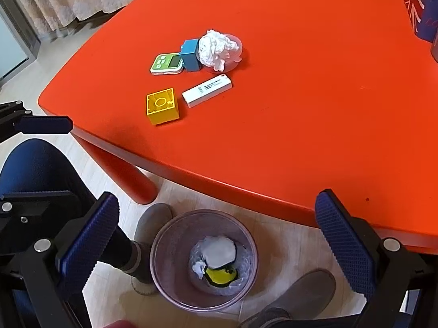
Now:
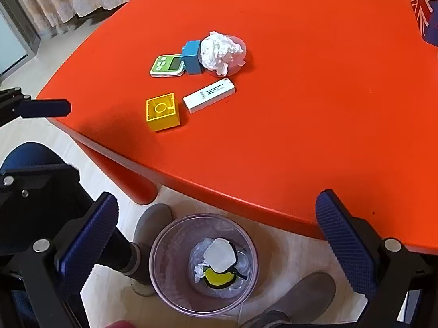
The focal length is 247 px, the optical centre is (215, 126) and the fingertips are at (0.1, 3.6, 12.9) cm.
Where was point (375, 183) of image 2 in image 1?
[370, 175]
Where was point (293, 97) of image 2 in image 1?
[288, 91]
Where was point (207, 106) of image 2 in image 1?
[205, 100]
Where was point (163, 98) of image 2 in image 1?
[163, 93]
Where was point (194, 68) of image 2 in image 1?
[193, 65]
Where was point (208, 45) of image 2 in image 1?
[205, 42]
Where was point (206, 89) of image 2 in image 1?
[204, 84]
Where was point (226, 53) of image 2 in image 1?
[223, 50]
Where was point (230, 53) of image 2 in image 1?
[226, 50]
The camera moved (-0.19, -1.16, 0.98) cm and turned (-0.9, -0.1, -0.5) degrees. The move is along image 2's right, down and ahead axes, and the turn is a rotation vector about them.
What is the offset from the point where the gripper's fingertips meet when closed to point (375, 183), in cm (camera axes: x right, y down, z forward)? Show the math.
Match in image 1: (370, 175)
Lens distortion: too large to triangulate
Depth ≈ 18.5 cm
Right of the camera ≈ 14.4 cm
Down from the camera ≈ 5.1 cm
From the fingertips = (right, down, depth) - fingertips = (14.4, 5.1, 18.5) - (0.1, 3.6, 12.9) = (14.3, 1.5, 5.6) cm
Between the fingers? no
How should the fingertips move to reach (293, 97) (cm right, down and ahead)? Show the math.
Match in image 1: (288, 91)
Lens distortion: small
Without the rotation = (288, 91) rotated by (0.9, 0.1, 0.5) degrees = (289, 88)
Disparity in y = 88 - 97 = -9 px, too small to triangulate
Depth ≈ 25.9 cm
Right of the camera ≈ 8.5 cm
Down from the camera ≈ -3.2 cm
From the fingertips = (right, down, depth) - fingertips = (8.5, -3.2, 25.9) - (0.1, 3.6, 12.9) = (8.4, -6.8, 13.0) cm
Between the fingers? no
